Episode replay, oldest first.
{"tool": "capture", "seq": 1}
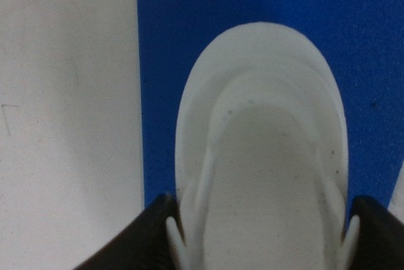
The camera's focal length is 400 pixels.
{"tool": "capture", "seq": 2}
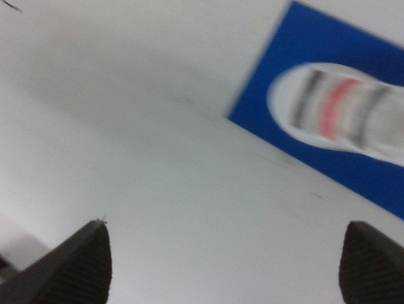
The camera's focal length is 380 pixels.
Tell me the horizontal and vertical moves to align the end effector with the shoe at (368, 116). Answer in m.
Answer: Right 0.094 metres, up 0.013 metres
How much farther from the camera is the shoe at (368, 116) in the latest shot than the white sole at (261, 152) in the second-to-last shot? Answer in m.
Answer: 0.127 metres
